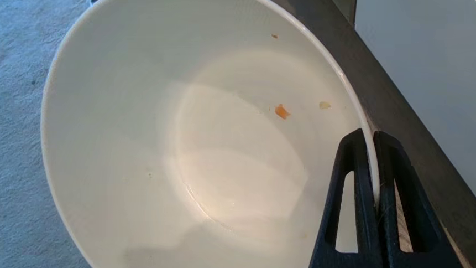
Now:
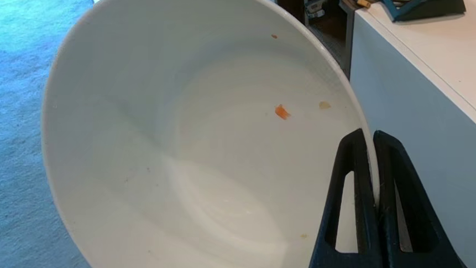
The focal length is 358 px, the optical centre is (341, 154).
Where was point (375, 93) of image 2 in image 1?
[392, 0]
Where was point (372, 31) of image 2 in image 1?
out of view
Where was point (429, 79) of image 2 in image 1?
out of view
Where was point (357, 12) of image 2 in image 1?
out of view
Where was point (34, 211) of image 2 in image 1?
[8, 134]
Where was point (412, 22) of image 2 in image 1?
out of view
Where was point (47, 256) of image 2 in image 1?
[33, 184]
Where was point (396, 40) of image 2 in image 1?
out of view
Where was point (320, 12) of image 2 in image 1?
out of view
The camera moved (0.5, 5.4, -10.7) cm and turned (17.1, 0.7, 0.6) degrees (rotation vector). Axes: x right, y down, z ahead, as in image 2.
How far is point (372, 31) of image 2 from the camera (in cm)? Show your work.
Match in image 1: out of view, so can't triangulate
Depth by eye: about 62.3 cm
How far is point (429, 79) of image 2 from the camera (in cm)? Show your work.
Match in image 1: out of view, so can't triangulate
Depth by eye: about 54.9 cm
